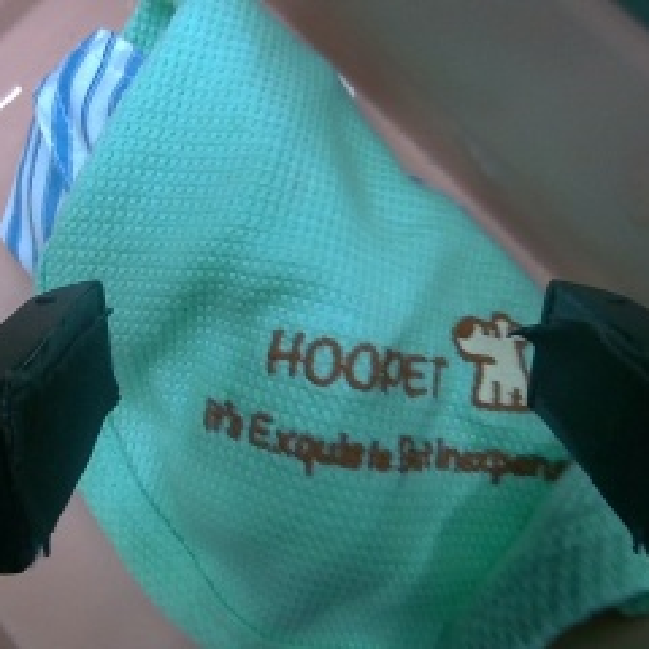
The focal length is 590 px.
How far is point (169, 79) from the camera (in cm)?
14.1
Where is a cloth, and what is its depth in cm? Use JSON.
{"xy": [342, 501], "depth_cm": 13.4}
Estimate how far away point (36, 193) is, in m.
0.154
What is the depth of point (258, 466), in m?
0.136
